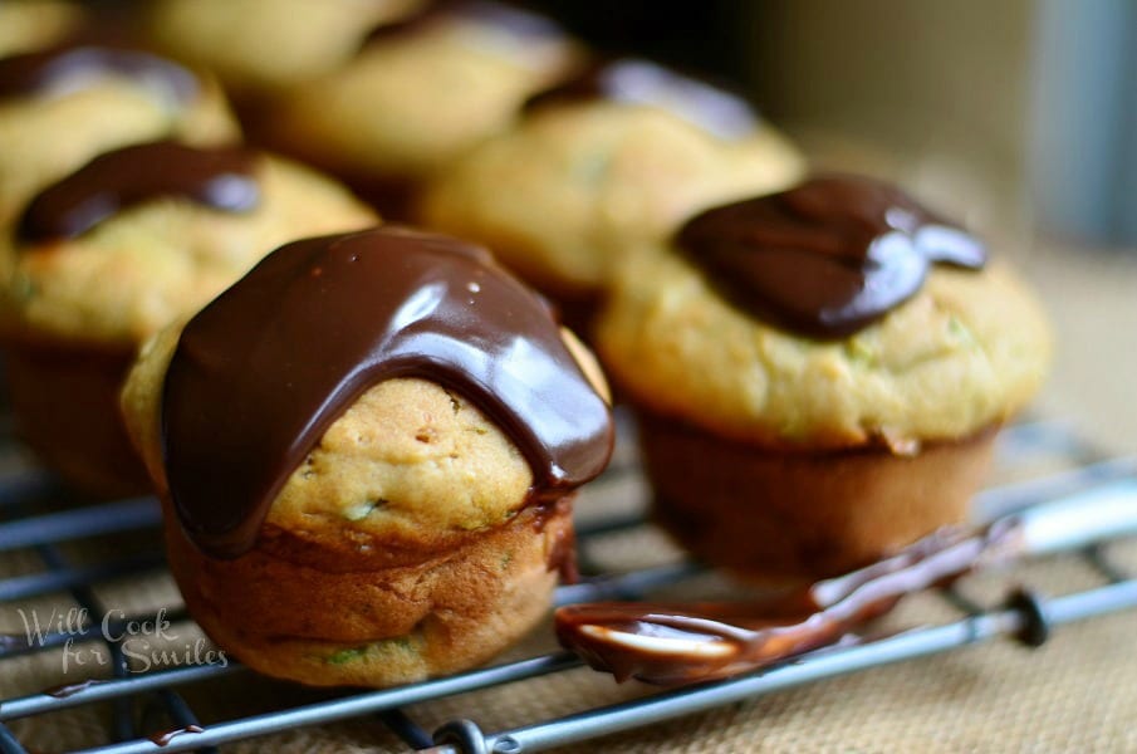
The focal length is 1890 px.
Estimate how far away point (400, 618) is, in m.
0.221
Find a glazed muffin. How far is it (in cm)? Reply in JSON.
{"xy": [367, 456], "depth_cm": 21.3}
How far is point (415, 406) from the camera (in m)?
0.216
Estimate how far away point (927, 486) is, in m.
0.254
